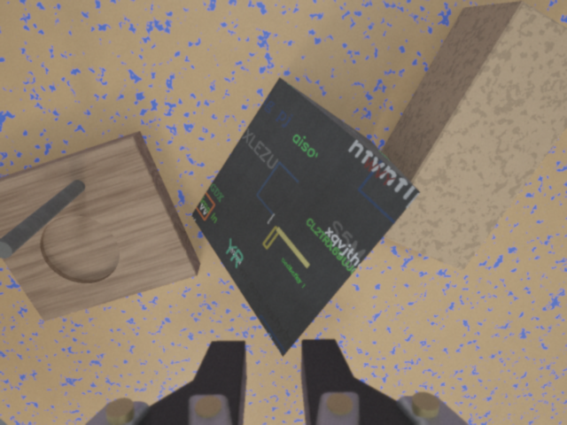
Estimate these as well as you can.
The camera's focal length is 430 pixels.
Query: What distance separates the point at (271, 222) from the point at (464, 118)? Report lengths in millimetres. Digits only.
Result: 85
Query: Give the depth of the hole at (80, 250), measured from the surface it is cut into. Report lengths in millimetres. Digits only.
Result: 3
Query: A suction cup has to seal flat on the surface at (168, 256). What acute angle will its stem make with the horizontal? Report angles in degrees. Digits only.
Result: 90
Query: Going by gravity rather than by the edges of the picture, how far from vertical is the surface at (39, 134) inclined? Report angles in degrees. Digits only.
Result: 90
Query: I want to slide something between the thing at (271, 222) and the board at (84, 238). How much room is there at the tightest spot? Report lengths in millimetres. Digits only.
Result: 6
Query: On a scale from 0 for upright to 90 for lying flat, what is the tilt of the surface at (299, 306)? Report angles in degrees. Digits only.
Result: 37
